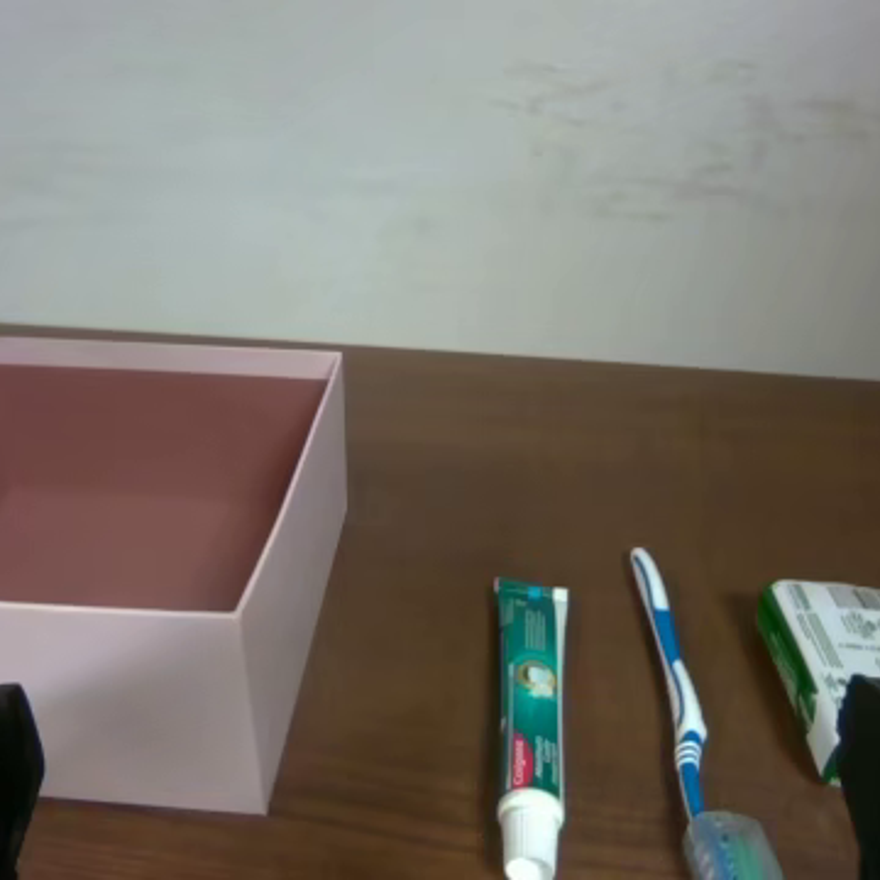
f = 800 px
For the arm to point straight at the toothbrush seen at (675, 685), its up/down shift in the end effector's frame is 15 cm down.
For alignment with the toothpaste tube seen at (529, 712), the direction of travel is right.
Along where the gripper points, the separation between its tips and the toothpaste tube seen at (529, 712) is 15 cm.
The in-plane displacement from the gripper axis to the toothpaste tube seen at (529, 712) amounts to 4 cm to the right and 14 cm down.
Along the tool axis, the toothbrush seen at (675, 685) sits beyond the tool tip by 18 cm.
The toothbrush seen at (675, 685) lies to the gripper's right.
